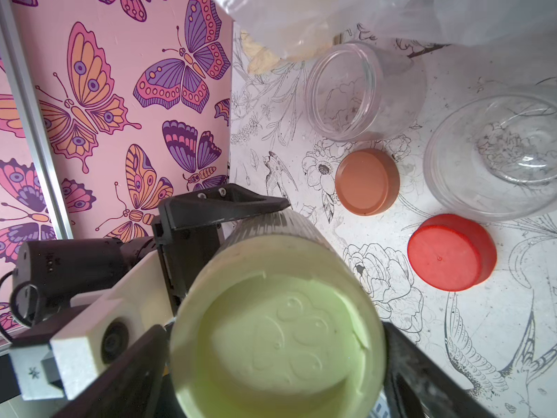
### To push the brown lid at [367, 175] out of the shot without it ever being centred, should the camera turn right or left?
left

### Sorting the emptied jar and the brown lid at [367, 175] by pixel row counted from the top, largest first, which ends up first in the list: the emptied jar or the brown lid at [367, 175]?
the brown lid

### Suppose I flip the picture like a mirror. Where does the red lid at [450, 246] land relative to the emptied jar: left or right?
left

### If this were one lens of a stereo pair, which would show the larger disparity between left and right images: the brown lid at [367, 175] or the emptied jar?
the emptied jar

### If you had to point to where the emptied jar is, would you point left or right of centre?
right

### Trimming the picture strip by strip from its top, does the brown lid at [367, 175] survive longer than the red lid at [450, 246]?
no

